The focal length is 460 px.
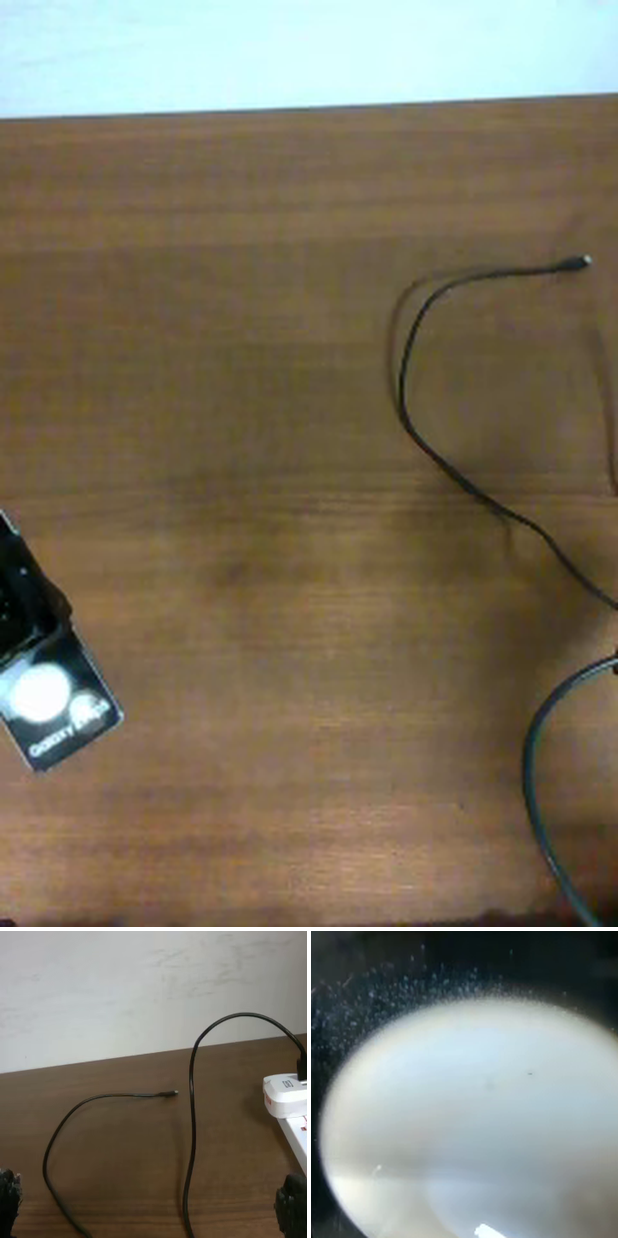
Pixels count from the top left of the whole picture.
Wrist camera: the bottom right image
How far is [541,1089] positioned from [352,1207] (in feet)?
0.13

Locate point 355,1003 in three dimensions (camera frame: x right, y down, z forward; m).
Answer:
(-0.015, -0.011, 0.068)

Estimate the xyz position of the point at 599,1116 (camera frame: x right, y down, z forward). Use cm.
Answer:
(2.2, 0.5, 7.2)

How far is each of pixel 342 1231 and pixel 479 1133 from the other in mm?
33

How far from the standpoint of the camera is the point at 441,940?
6.4 centimetres

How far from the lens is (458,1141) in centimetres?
7.6

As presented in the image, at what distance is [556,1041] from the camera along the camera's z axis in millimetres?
68

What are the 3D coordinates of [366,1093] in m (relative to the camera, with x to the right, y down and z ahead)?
(-0.015, 0.002, 0.073)

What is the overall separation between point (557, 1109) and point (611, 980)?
0.069ft

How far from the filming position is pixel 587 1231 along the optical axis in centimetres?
8.0

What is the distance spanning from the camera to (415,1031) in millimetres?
69

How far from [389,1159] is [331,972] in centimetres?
3.1

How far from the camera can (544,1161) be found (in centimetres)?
7.6

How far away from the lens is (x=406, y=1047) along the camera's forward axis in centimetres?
7.0

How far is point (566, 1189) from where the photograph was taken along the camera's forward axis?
0.254ft

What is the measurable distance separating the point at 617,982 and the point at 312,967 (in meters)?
0.04

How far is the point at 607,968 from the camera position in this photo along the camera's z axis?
2.48 inches
